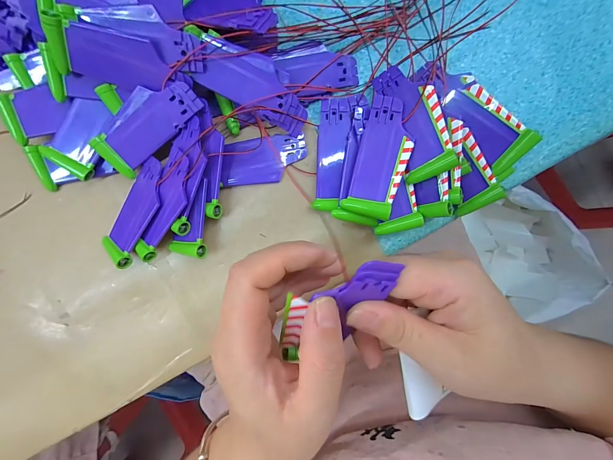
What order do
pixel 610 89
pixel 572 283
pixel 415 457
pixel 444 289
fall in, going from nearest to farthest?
pixel 444 289 < pixel 415 457 < pixel 610 89 < pixel 572 283

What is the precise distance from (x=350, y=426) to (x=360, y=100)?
0.879 ft

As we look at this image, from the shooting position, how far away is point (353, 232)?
0.246 metres

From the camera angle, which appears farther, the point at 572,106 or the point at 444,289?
the point at 572,106

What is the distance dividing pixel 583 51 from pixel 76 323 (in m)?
0.486

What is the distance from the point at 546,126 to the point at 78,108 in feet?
1.222

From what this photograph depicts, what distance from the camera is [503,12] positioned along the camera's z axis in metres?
0.228

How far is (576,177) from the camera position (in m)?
1.001

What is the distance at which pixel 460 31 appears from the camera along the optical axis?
234 mm

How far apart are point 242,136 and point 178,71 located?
0.064m

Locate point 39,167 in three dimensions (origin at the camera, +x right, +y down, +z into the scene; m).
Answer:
(-0.220, -0.052, 0.237)

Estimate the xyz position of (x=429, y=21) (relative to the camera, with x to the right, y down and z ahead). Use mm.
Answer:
(99, -168, 232)

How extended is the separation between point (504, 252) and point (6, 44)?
0.765 m

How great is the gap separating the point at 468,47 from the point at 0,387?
50.9 centimetres

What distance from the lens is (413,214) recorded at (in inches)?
8.86

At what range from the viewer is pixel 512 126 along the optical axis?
20.7 centimetres

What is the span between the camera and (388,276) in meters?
0.136

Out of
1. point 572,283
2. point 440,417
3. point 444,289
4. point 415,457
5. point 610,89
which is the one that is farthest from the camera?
point 572,283

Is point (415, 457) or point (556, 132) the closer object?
point (415, 457)

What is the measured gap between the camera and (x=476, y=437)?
0.183 meters

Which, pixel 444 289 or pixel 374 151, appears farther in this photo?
pixel 374 151

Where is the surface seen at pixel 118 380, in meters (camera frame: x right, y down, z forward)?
(-0.172, 0.137, 0.263)

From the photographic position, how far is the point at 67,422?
0.886 feet
